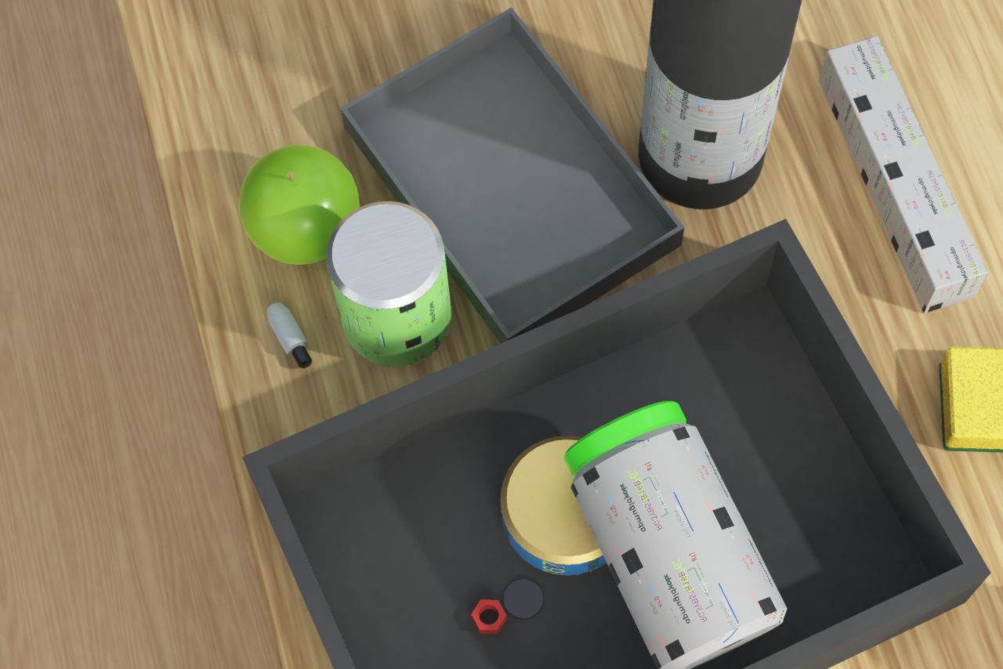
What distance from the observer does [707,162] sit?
1.239 m

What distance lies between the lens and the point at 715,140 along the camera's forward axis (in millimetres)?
1210

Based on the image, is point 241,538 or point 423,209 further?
point 241,538

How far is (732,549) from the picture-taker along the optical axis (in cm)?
110.2

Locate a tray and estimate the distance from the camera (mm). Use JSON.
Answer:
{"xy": [512, 177], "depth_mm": 1314}

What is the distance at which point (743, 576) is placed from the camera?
3.599 ft

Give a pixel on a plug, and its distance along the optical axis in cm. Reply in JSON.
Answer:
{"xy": [289, 334], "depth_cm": 125.9}

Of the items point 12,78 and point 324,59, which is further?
point 12,78

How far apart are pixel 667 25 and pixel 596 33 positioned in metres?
0.245

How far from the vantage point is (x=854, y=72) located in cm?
129.4

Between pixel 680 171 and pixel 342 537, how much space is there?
1.085 feet

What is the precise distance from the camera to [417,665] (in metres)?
1.187

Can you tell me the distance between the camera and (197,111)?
4.402 ft

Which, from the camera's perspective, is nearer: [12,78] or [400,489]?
[400,489]

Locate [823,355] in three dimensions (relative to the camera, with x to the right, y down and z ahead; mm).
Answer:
(209, 13, 1224)

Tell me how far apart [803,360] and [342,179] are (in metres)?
0.330

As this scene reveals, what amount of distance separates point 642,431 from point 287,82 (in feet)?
1.335

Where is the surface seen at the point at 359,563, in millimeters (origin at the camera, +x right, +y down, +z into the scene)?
(-92, 148, 1213)

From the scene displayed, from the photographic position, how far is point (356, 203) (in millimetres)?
1263
